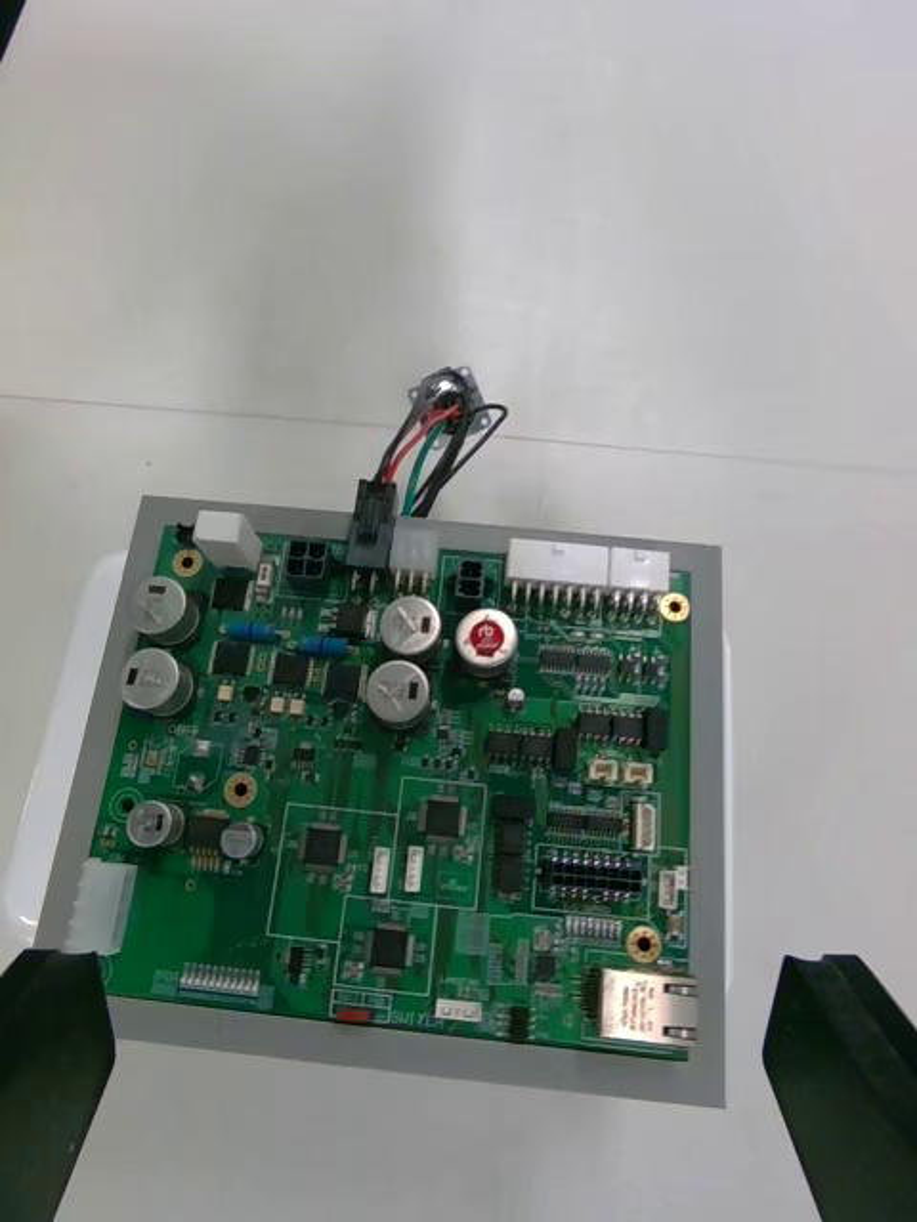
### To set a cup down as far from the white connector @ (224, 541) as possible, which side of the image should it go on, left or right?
right

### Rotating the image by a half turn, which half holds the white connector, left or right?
right

